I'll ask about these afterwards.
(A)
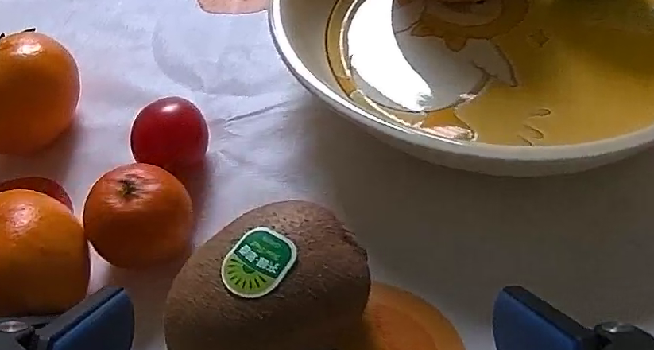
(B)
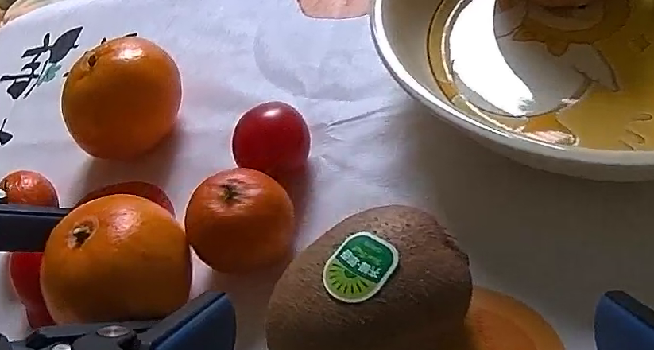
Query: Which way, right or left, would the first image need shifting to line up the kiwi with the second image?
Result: right
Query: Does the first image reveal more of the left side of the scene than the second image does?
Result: no
